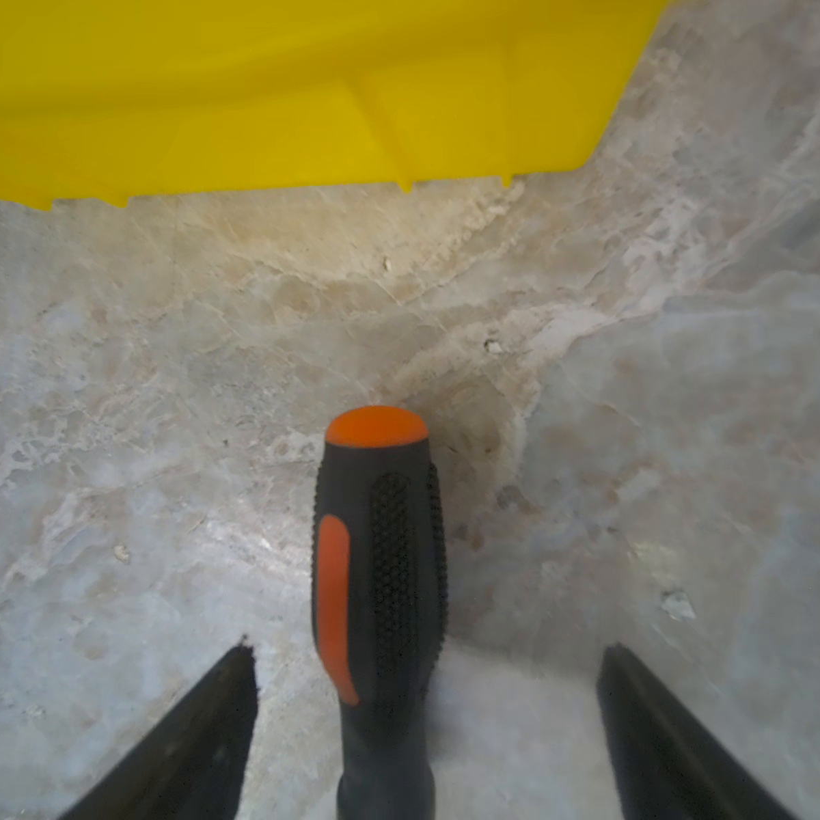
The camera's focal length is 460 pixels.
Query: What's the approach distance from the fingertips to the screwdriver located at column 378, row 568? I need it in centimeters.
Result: 0.8 cm.
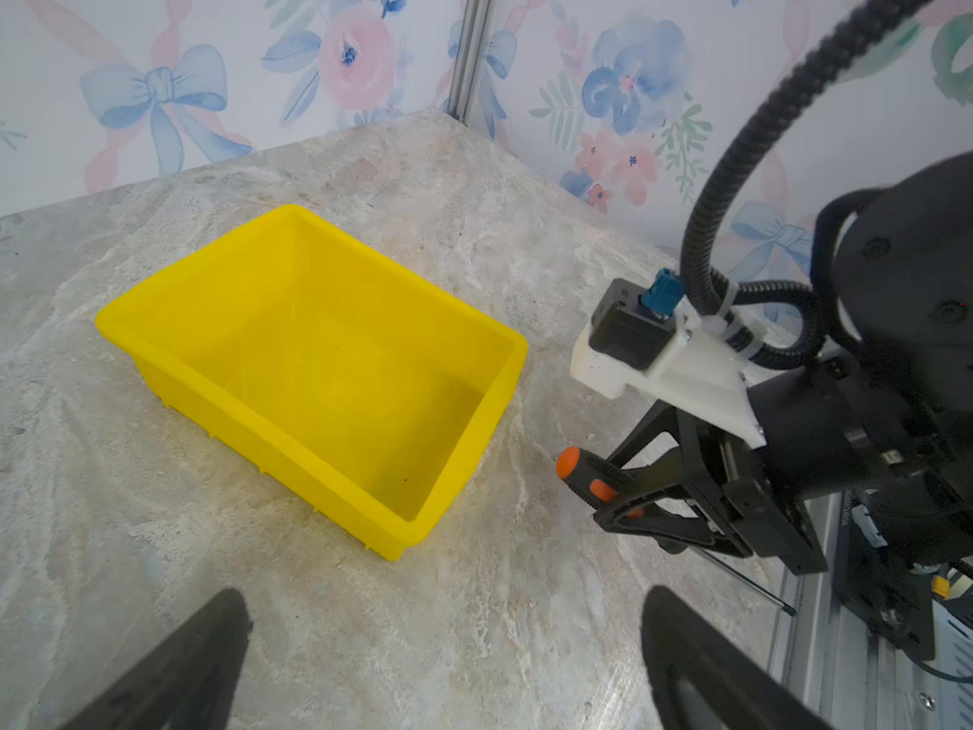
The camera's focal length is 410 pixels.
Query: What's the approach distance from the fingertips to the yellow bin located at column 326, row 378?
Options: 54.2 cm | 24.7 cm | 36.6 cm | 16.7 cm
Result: 24.7 cm
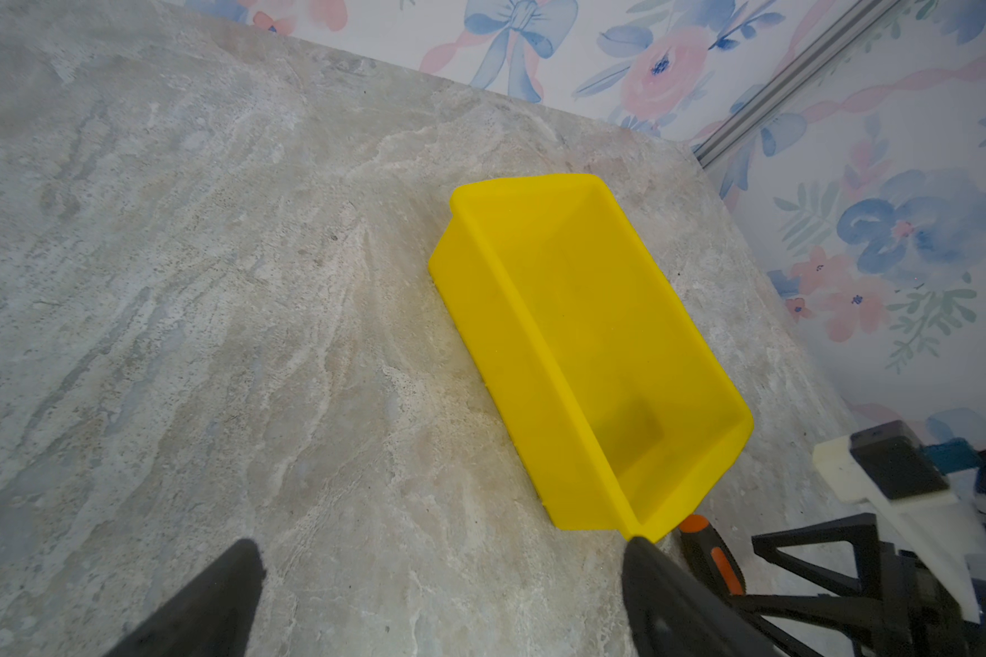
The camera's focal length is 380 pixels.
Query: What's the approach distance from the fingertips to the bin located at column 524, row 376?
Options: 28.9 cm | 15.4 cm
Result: 15.4 cm
